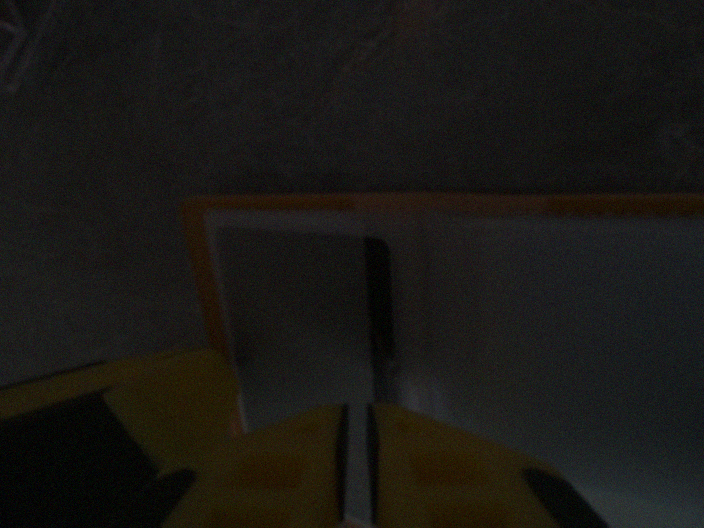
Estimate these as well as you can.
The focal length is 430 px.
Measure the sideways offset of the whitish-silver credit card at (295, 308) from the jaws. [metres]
Something like 0.016 m left.

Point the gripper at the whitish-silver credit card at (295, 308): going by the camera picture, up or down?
Nudge it up.

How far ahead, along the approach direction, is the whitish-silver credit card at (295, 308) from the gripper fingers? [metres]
About 0.026 m along the axis.

